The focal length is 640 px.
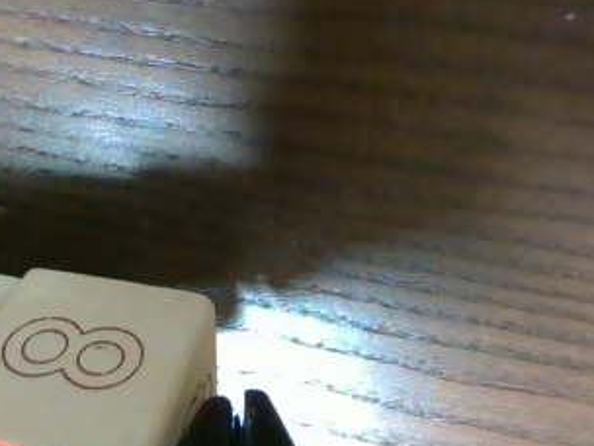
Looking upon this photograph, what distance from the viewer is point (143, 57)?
0.099m

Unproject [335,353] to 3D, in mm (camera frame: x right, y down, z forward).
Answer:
(6, 23, 116)

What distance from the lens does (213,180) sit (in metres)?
0.106

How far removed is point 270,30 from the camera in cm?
9.6

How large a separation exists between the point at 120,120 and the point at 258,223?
0.095 ft

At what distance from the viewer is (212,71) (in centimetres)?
9.9

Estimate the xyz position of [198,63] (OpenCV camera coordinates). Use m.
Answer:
(-0.016, -0.025, 0.099)

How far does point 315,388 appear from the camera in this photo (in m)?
0.118

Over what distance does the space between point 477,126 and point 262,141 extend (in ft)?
0.109

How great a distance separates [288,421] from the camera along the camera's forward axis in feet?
0.399

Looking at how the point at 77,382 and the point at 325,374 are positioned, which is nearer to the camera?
the point at 77,382

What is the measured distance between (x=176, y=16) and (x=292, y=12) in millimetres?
18

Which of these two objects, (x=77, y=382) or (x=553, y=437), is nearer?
(x=77, y=382)

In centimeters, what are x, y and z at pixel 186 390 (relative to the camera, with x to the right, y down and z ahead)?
(-1.5, 2.2, 8.4)

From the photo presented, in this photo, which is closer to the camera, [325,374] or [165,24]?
[165,24]

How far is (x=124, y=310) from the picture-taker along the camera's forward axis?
89 mm

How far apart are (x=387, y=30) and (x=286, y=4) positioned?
1.6cm

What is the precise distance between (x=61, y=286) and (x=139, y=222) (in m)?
0.021

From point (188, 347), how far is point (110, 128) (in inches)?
1.58

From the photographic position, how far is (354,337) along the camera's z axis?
4.50 inches

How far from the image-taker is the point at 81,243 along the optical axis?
11.1cm
